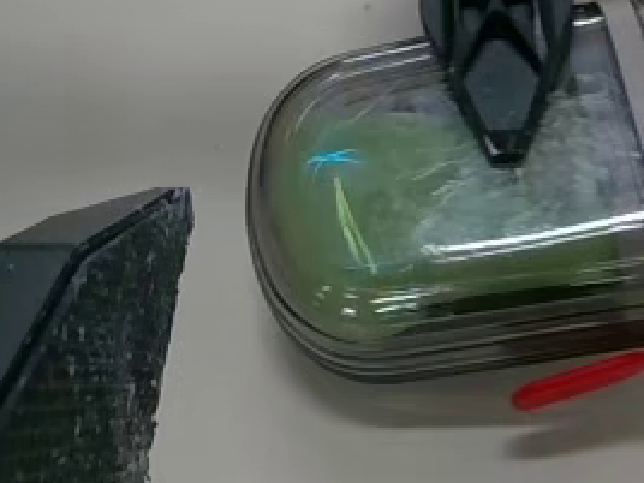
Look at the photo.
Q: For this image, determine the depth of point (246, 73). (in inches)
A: 9.3 in
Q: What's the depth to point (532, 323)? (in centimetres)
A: 15.9 cm
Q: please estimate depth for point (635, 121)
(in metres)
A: 0.164 m
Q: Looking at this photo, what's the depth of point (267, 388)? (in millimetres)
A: 174 mm
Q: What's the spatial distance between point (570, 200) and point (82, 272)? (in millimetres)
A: 102 mm
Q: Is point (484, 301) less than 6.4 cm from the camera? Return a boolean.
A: false
